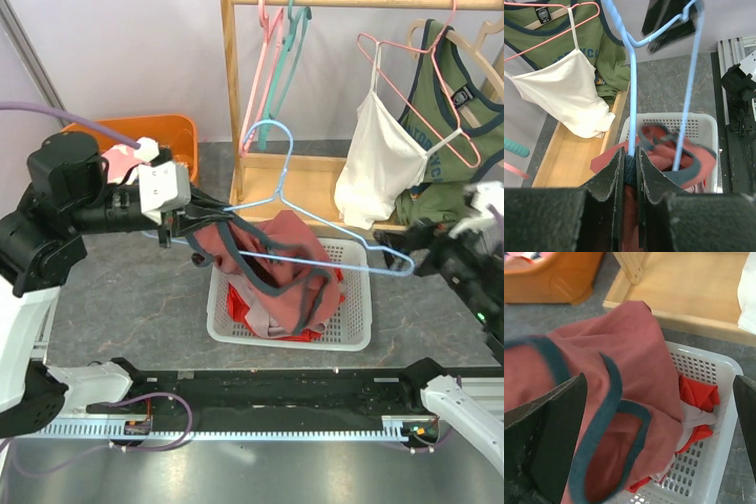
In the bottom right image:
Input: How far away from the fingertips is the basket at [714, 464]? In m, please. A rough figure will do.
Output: about 0.25 m
